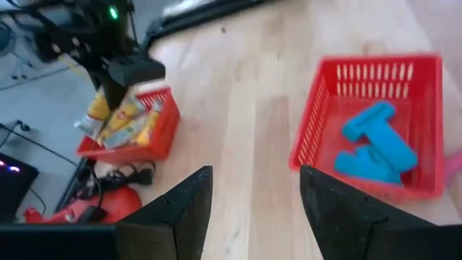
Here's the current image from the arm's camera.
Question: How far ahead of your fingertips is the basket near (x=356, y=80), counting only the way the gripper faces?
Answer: 18.8 cm.

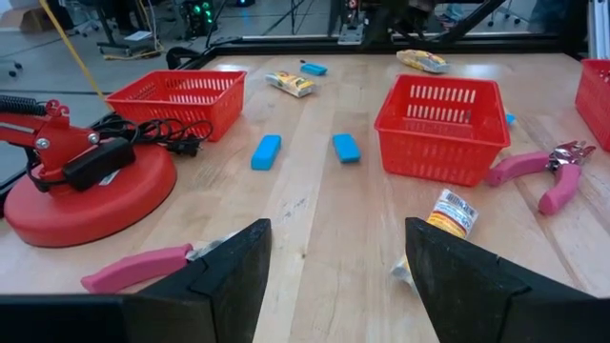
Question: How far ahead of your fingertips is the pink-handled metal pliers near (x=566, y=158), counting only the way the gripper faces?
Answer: 19.4 cm.

